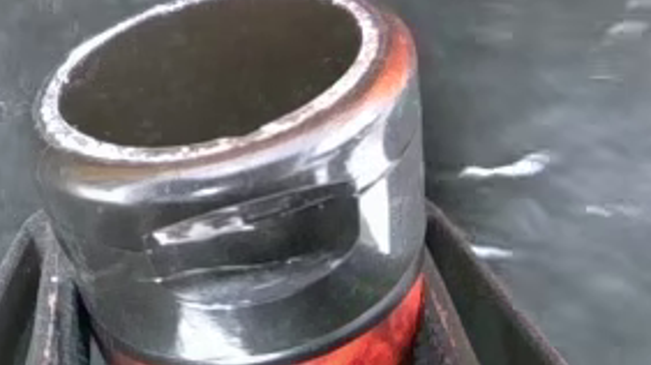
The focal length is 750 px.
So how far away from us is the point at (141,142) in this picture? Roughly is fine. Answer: Somewhere near 0.08 m.
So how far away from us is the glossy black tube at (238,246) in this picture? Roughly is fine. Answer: Somewhere near 0.08 m.
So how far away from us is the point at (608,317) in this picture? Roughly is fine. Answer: Somewhere near 0.21 m.
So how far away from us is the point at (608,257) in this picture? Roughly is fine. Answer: Somewhere near 0.20 m.
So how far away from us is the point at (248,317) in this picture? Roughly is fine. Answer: Somewhere near 0.09 m.
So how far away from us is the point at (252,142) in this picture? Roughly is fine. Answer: Somewhere near 0.08 m.
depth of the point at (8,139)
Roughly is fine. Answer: Maybe 0.14 m.
